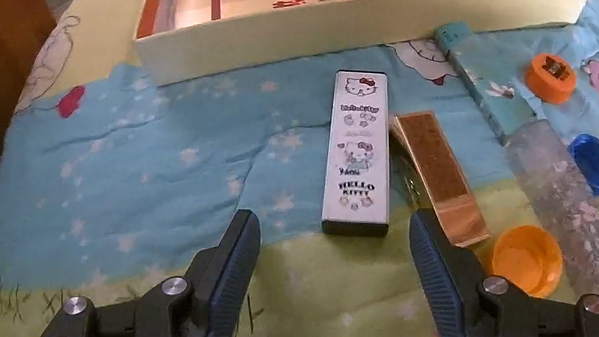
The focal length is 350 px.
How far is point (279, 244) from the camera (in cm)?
12.7
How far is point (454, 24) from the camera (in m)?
0.194
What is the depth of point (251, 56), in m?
0.179
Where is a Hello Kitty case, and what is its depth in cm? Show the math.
Position in the image: (357, 153)
Opposite edges: (327, 152), (387, 154)
Apparent span = sqrt((387 - 327)^2 + (154 - 152)^2) = 60 px
Physical span: about 2.4 cm
Distance = focal length * physical span / apparent span = 350 * 2.4 / 60 = 14.0 cm
